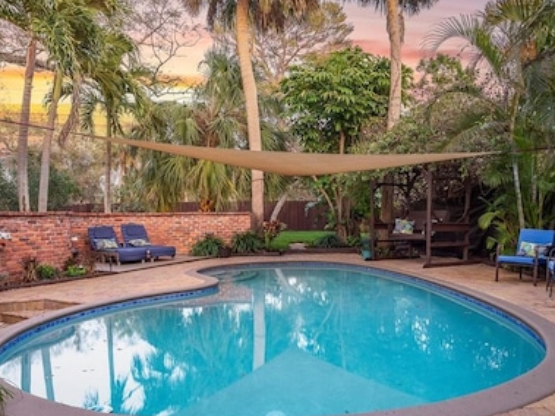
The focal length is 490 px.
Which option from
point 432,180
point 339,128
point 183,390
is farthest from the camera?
point 339,128

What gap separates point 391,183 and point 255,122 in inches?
142

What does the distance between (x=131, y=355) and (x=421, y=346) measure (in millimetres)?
2966

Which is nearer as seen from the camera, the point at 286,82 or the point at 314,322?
the point at 314,322

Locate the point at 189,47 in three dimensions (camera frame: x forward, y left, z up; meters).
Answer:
(15.40, 2.66, 4.91)

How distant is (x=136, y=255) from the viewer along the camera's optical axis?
10.2 metres

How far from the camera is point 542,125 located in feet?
22.1

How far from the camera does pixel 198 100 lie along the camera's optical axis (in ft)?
47.2

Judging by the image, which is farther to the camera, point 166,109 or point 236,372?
point 166,109

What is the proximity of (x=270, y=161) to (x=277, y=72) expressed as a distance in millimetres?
13575

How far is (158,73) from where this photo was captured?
15854 mm

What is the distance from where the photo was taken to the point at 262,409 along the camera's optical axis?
3531 millimetres

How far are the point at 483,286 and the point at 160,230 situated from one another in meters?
7.76

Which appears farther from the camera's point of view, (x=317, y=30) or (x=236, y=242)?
(x=317, y=30)

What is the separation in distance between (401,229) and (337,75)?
474cm

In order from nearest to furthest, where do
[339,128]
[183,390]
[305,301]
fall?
1. [183,390]
2. [305,301]
3. [339,128]

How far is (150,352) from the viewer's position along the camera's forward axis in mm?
5084

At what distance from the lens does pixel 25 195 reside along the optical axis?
31.5 ft

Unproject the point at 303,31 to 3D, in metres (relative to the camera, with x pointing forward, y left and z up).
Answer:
(19.15, -1.06, 6.82)

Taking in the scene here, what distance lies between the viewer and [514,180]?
7942 millimetres

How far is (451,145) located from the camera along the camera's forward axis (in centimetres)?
808

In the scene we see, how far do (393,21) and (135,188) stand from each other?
27.3 feet

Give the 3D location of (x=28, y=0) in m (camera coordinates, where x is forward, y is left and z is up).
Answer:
(8.40, 4.04, 3.38)
